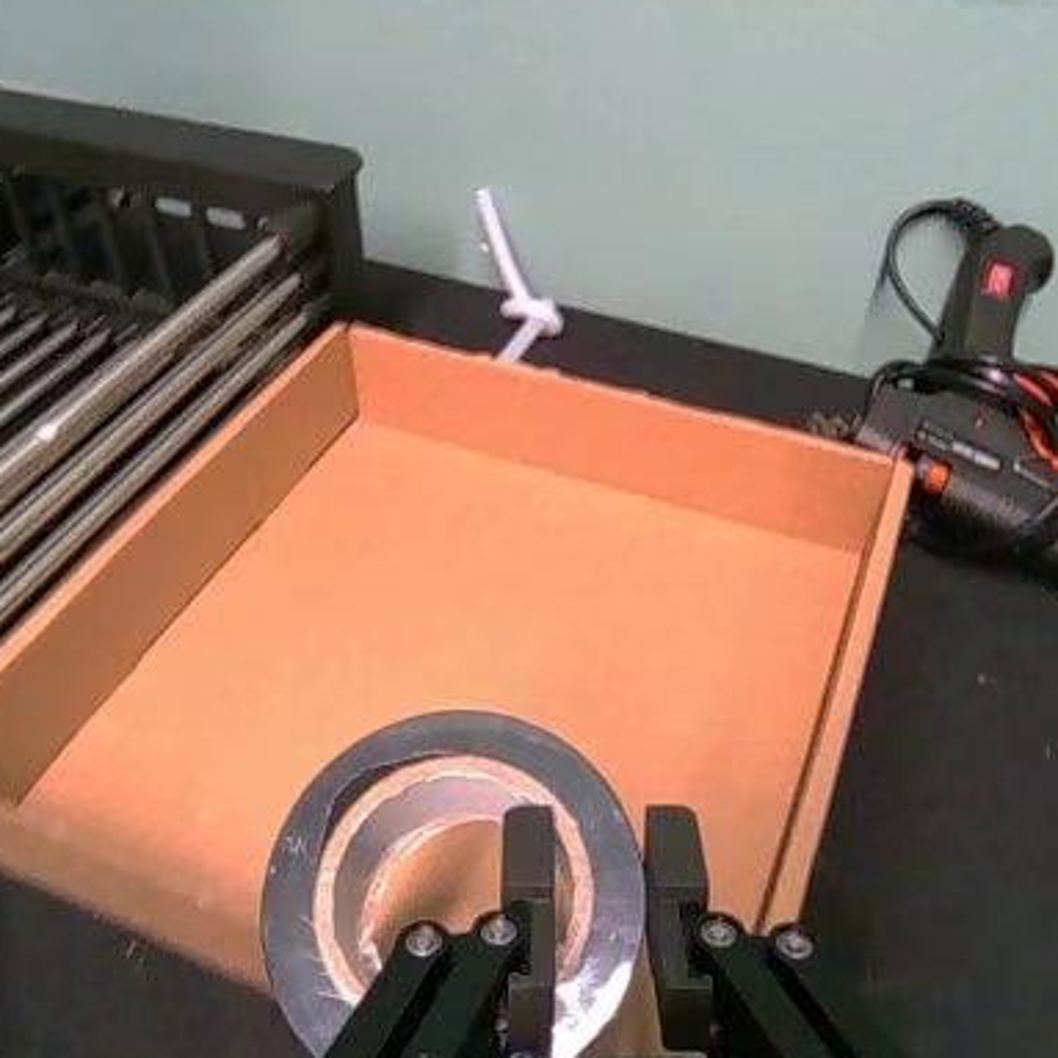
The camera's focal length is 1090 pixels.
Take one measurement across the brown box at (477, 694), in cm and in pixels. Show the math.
Actual size ≈ 20.2 cm
Edge pixels: (59, 589), (833, 785)
Apparent size = sqrt((833 - 59)^2 + (785 - 589)^2) = 798 px
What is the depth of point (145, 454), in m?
0.311
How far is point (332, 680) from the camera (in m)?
0.313
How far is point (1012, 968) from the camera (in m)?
0.251
